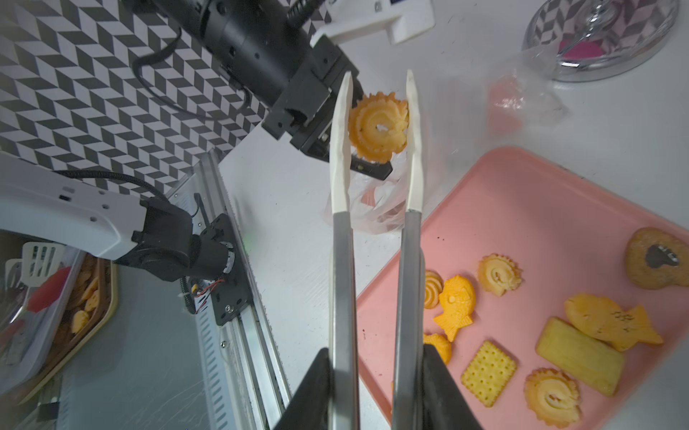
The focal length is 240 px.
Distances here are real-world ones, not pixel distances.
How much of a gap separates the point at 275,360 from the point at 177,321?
0.786ft

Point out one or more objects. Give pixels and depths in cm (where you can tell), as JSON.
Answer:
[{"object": "round swirl cookie", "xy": [378, 128]}, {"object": "square dotted cracker", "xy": [488, 372], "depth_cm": 22.8}, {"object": "brown heart cookie", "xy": [655, 258]}]

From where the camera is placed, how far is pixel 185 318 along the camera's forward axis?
0.431 metres

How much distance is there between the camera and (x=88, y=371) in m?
0.475

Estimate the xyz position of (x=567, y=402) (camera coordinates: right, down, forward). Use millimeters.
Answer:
(175, 140, 199)

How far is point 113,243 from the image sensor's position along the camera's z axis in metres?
0.287

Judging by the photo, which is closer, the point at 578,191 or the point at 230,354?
the point at 578,191

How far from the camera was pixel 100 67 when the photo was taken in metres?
0.430

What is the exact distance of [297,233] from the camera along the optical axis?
0.393 metres

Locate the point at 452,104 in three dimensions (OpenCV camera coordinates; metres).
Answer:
(0.147, -0.167, 0.366)

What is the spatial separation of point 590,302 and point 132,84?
0.757 m

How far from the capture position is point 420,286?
81 millimetres

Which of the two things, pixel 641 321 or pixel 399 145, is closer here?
pixel 399 145

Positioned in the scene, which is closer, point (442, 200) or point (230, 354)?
point (442, 200)

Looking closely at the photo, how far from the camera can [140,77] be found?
463 mm

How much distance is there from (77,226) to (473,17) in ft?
2.067

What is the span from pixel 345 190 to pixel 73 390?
29.17 inches

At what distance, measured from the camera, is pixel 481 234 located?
0.922 feet
